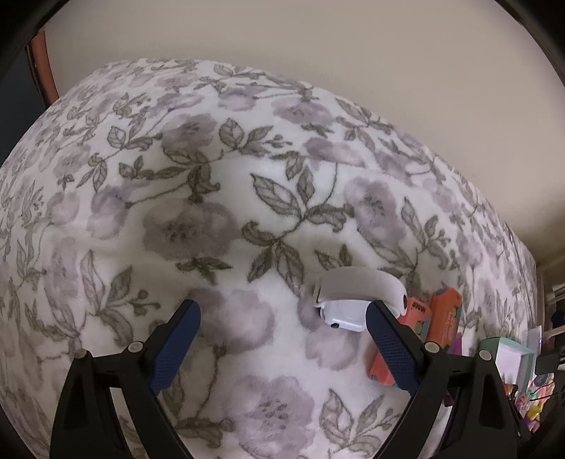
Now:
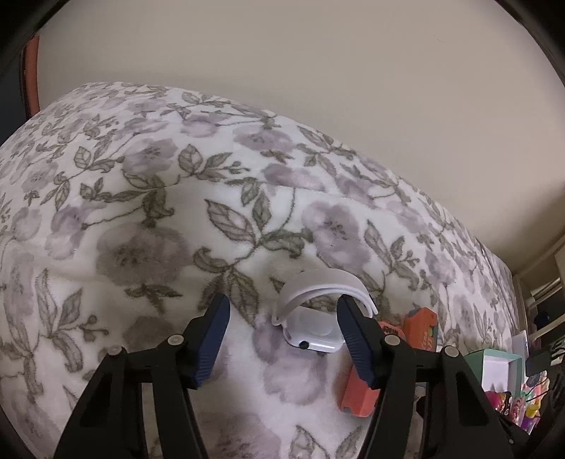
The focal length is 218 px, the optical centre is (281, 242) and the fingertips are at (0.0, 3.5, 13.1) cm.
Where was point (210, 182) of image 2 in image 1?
[254, 156]
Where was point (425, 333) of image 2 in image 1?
[449, 313]
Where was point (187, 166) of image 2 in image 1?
[229, 140]
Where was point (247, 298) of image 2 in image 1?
[293, 269]
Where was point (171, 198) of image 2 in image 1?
[216, 173]
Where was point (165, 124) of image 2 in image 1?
[200, 98]
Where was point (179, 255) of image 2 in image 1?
[228, 228]
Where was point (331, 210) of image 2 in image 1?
[371, 186]
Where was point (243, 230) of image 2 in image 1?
[288, 204]
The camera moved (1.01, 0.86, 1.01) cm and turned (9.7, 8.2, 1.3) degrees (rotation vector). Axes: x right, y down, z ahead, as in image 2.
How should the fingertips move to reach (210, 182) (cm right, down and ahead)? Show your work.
Match in image 1: (254, 156)
Lens distortion: too large to triangulate
Estimated depth ≈ 18.4 cm
Right of the camera ≈ -6.4 cm
Down from the camera ≈ -5.5 cm
Offset = (right, down, depth) - fingertips = (-6.4, -5.5, 18.4) - (0.0, 3.5, 13.1) = (-6.4, -9.0, 5.3) cm
Between the fingers? no
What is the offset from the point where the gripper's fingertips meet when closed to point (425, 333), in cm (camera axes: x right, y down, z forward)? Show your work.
Match in image 1: (449, 313)
Lens distortion: too large to triangulate
Estimated depth ≈ 13.8 cm
Right of the camera ≈ 11.8 cm
Down from the camera ≈ 7.4 cm
Offset = (right, down, depth) - fingertips = (11.8, 7.4, 13.8) - (0.0, 3.5, 13.1) = (11.8, 3.9, 0.7) cm
Between the fingers? no
